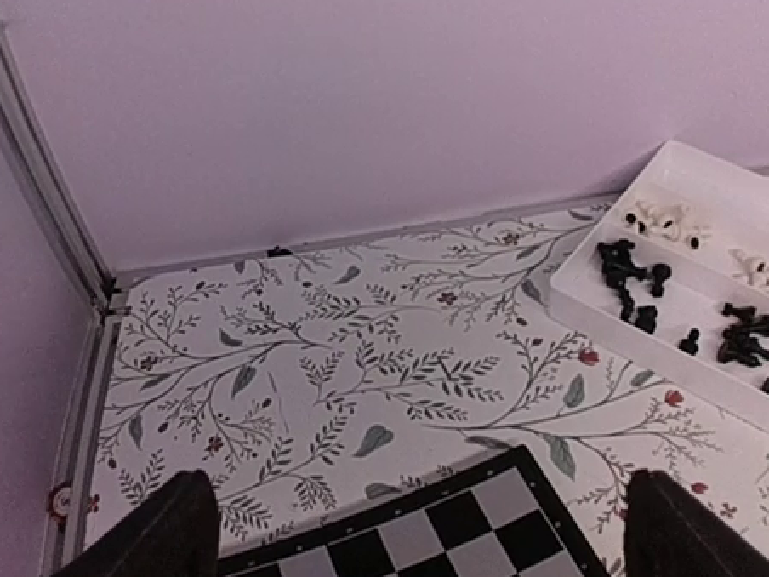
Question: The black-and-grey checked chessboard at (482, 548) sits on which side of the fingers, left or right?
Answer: Right, no doubt.

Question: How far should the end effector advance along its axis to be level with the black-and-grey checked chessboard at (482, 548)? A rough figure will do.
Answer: The black-and-grey checked chessboard at (482, 548): 13 centimeters.

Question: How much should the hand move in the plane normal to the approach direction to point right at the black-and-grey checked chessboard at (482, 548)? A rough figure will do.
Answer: Shift 4 centimeters right and 22 centimeters down.

